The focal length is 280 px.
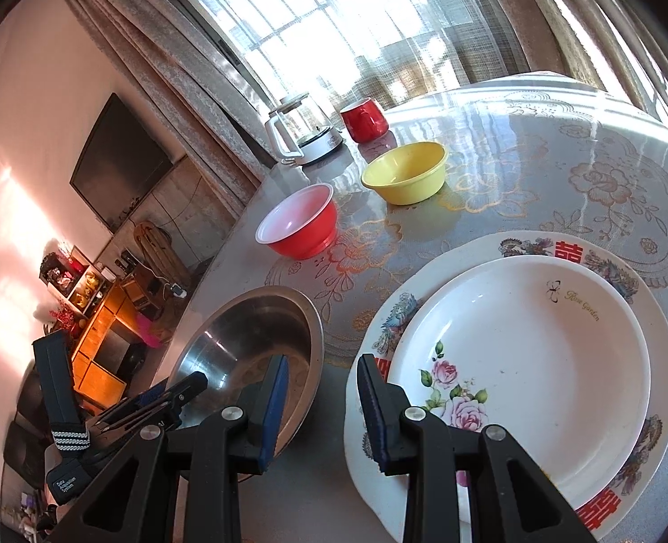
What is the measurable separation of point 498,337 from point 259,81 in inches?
45.08

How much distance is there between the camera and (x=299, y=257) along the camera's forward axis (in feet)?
1.120

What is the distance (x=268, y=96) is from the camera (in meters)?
0.913

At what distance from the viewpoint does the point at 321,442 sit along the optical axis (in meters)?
0.170

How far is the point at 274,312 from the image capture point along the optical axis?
0.237 metres

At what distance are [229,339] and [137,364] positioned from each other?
2.722 metres

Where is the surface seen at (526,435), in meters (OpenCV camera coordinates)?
(0.100, 0.081, 0.097)

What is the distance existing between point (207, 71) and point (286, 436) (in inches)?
46.40

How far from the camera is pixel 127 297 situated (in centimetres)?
209.9

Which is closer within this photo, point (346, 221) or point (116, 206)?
point (346, 221)

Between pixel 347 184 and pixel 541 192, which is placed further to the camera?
pixel 347 184

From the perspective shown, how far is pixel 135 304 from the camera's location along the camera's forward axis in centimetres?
197.3

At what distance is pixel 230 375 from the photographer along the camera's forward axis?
25.3cm

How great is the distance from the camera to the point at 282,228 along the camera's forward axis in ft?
1.236

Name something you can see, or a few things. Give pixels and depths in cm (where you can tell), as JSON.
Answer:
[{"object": "larger patterned plate", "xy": [632, 279]}, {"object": "white rose plate", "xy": [529, 377], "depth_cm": 11.7}]

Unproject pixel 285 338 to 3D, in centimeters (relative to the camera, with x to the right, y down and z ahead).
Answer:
(-4.4, 6.1, 24.2)

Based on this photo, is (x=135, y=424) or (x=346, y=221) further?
(x=346, y=221)

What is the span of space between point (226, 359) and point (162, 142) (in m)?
1.422
